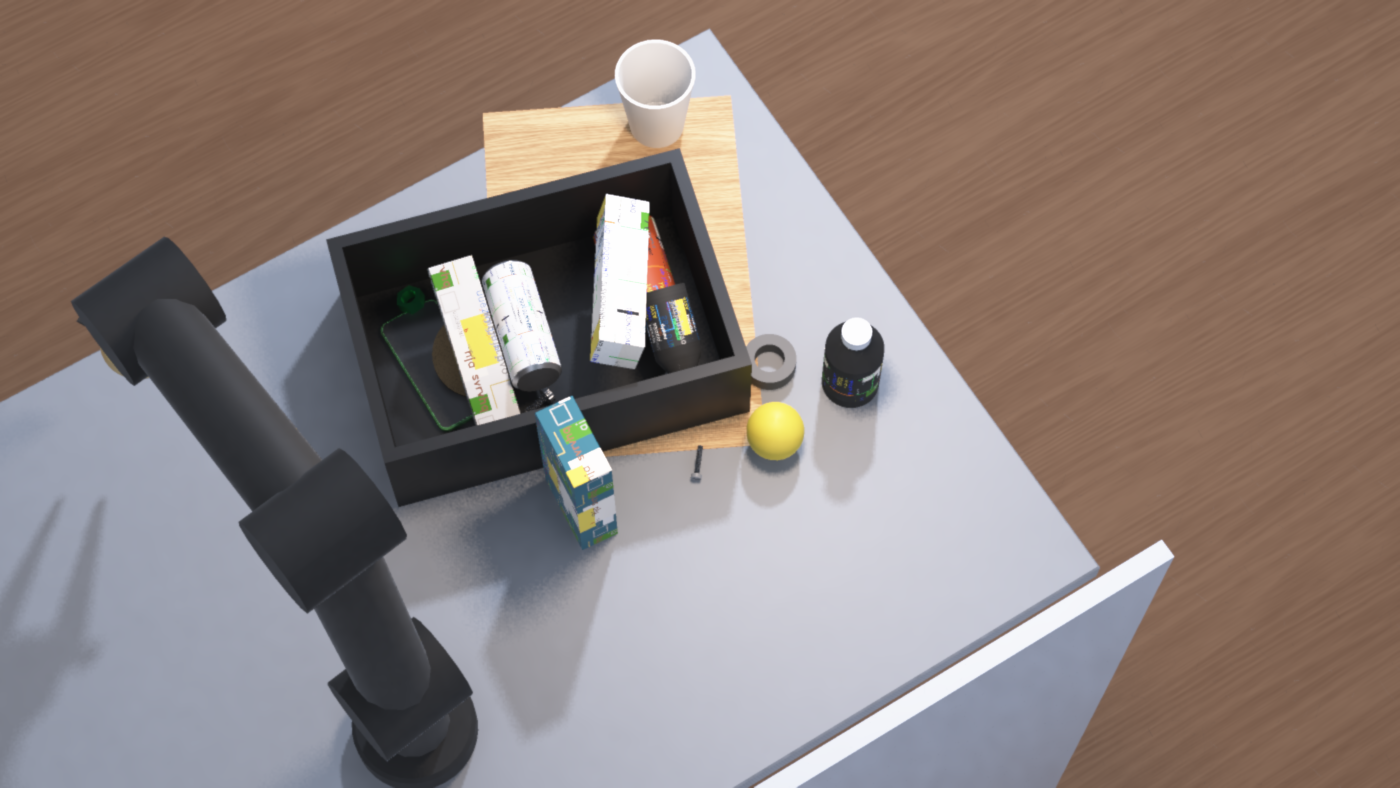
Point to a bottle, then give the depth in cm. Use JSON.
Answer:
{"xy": [672, 328], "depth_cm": 247.0}

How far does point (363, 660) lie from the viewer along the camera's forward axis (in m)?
2.12

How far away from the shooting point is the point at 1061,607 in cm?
228.2

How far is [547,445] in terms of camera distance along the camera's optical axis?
2.37 metres

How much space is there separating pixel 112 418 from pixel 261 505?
2.115 feet

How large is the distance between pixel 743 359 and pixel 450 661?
1.443 ft

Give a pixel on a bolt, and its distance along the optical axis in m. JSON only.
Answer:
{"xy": [542, 399], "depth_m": 2.534}

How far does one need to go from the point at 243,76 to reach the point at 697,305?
1441mm

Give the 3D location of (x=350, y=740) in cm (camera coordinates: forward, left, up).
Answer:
(240.2, 34.7, -34.4)

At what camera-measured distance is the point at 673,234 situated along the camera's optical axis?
8.619 ft

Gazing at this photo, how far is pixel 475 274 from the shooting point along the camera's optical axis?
248.6cm

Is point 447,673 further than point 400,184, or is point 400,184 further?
point 400,184

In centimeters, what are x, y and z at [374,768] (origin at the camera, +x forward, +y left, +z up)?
(235.7, 31.7, -36.5)

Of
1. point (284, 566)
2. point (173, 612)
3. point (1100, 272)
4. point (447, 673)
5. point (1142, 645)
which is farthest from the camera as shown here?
point (1100, 272)

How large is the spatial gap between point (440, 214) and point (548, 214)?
0.12m

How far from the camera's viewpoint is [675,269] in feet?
8.56

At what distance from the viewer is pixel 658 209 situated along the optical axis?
2615 millimetres

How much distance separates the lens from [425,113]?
375.2cm

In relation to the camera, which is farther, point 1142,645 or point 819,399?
point 1142,645
